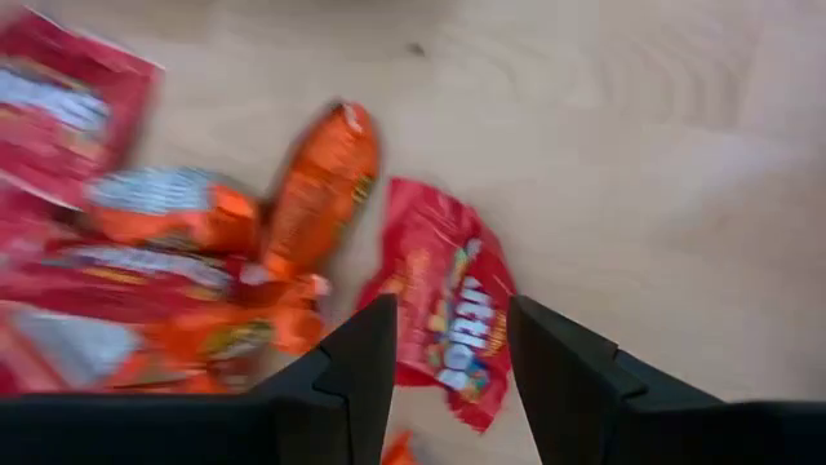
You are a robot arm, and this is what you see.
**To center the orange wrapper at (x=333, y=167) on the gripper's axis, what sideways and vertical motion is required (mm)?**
Move 41 millimetres left and 24 millimetres up.

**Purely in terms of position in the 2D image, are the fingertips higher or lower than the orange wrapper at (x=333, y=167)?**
In the 2D image, the fingertips appear lower than the orange wrapper at (x=333, y=167).

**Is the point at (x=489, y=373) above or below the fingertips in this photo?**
In the photo, the point at (x=489, y=373) is below the fingertips.

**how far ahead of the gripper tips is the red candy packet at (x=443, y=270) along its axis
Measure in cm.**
About 4.4 centimetres, forward only.

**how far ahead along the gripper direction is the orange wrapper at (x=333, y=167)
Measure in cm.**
About 6.0 centimetres.

